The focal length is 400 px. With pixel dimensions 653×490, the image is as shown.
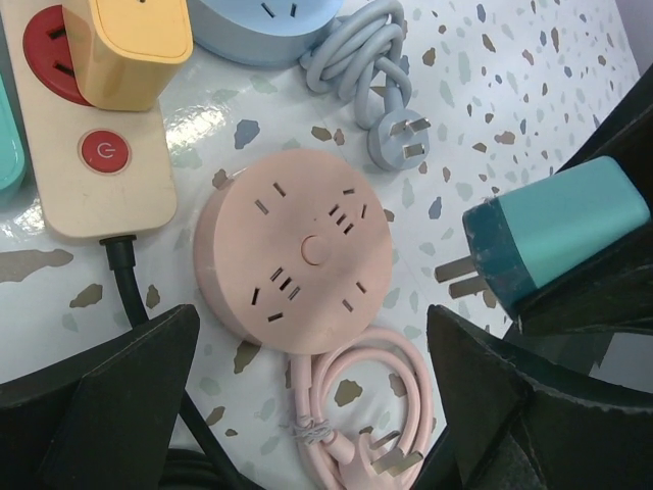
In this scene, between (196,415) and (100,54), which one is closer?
(100,54)

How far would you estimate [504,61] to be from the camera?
351 mm

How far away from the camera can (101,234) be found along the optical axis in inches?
5.66

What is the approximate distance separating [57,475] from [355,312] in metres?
0.148

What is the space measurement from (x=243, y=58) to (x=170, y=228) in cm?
9.3

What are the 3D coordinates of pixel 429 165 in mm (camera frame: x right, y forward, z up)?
(69, 286, 59)

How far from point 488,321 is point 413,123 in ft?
0.546

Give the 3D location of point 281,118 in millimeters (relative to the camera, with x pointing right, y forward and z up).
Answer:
(-29, 221, 72)

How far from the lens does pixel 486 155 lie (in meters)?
0.325

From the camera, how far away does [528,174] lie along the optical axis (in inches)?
14.12

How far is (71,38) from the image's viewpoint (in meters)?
0.131

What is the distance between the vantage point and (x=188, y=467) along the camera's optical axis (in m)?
0.171

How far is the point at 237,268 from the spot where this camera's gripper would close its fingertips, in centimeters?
4.3

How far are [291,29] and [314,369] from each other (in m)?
0.170

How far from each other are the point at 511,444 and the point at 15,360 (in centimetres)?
17.2

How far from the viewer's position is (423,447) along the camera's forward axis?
0.837 feet

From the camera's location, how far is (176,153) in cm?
18.8

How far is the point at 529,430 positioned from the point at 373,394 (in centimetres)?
17.8

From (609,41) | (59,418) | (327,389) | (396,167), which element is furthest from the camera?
(609,41)

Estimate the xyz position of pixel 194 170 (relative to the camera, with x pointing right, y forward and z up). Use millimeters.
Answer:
(-67, 193, 38)

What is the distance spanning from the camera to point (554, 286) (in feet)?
0.378

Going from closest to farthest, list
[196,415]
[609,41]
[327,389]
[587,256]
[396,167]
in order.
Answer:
[587,256] < [196,415] < [327,389] < [396,167] < [609,41]

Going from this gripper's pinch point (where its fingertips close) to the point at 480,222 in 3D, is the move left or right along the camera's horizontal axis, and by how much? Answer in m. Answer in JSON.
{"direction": "right", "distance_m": 0.054}

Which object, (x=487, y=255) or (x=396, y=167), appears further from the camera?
(x=396, y=167)

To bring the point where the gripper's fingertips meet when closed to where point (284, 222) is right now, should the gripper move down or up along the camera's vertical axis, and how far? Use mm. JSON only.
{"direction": "up", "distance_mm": 37}

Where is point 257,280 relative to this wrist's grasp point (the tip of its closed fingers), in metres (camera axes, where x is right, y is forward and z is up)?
(-0.025, 0.028, 0.010)
